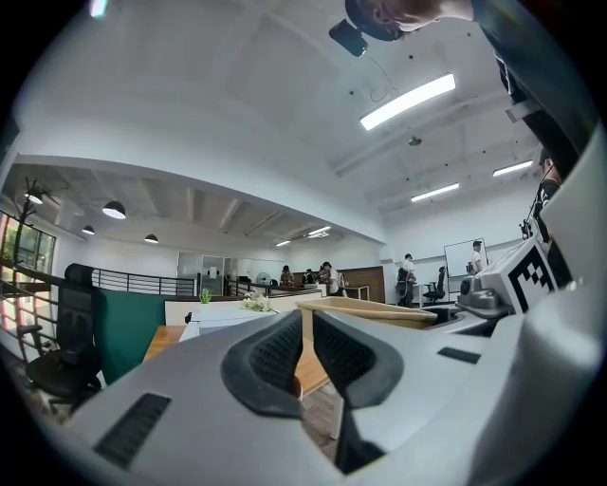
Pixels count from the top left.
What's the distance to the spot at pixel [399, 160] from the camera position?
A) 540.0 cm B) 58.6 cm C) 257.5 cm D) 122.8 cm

C) 257.5 cm

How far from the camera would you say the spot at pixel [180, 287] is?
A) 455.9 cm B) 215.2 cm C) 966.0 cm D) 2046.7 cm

A) 455.9 cm

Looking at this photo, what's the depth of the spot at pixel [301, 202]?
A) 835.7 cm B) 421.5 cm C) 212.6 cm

C) 212.6 cm

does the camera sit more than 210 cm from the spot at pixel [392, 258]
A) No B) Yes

B) Yes

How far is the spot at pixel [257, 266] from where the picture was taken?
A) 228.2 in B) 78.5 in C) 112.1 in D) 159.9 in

A) 228.2 in

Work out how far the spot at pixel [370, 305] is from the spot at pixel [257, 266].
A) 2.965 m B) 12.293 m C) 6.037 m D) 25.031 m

C) 6.037 m

